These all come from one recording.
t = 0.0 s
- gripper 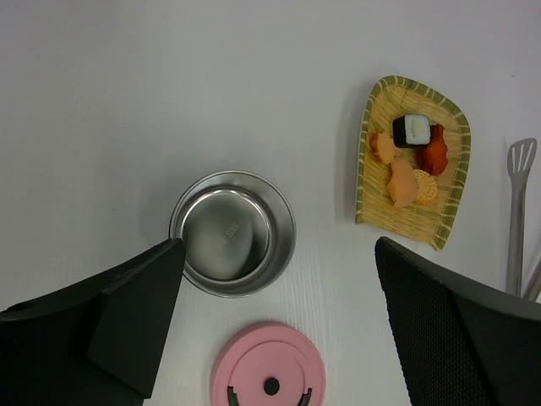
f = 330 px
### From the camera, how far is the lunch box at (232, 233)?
Around 361 mm

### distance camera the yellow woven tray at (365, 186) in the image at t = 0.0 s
Around 398 mm

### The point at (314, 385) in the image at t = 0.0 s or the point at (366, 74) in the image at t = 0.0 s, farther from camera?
The point at (366, 74) in the image at t = 0.0 s

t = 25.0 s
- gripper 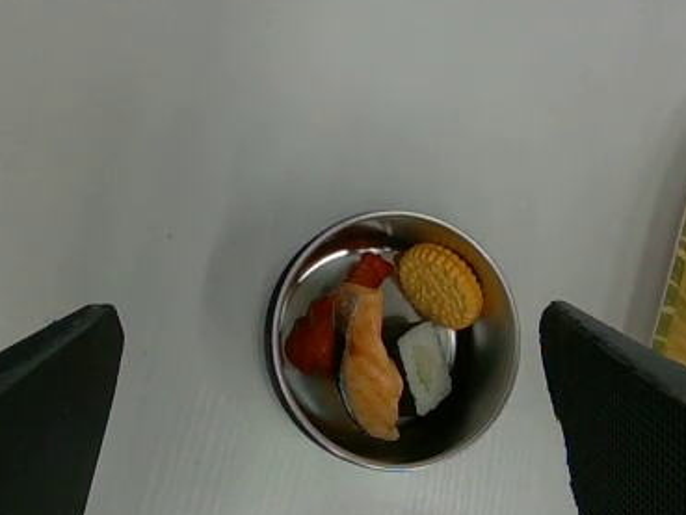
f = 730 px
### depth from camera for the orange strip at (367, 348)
Around 340 mm

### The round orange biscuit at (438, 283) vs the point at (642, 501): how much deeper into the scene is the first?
Around 260 mm

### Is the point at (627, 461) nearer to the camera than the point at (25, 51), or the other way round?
The point at (627, 461)

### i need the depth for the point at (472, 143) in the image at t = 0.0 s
Around 498 mm

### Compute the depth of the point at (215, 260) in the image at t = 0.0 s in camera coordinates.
Around 351 mm

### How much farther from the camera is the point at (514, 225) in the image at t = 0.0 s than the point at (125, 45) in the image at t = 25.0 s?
113 mm

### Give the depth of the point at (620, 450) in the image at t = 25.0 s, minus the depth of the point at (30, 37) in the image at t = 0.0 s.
-225 mm

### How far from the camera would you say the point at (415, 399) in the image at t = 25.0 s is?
Around 355 mm

